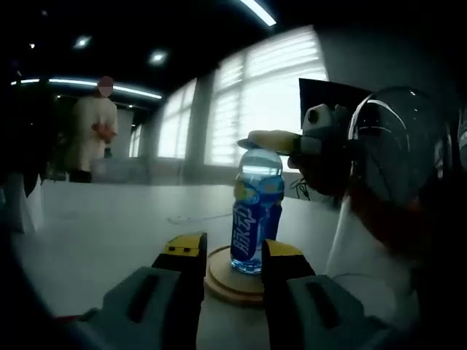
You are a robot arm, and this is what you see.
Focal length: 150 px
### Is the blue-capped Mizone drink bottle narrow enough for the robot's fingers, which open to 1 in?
no

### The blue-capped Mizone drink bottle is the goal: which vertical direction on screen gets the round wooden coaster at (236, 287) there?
up

